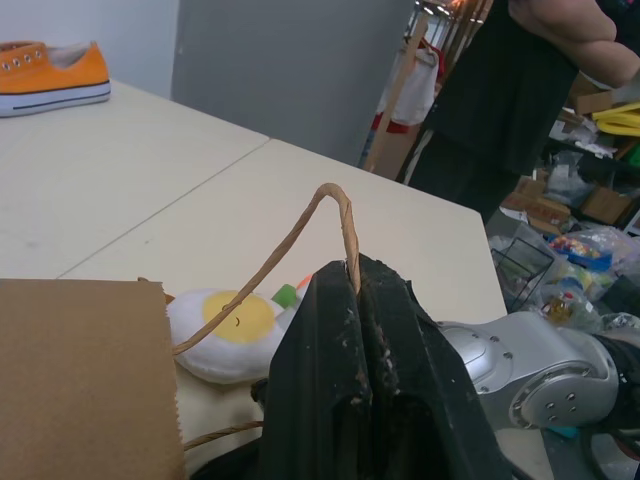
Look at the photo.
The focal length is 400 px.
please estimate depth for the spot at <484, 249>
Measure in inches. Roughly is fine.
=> It's 22 inches away.
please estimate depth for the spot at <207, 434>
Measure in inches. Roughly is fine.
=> It's 9 inches away.
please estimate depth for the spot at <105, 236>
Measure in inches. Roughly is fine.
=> It's 14 inches away.
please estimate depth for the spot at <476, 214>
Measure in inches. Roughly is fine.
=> It's 26 inches away.
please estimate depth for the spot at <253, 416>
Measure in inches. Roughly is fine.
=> It's 10 inches away.
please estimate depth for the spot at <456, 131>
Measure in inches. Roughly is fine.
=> It's 36 inches away.
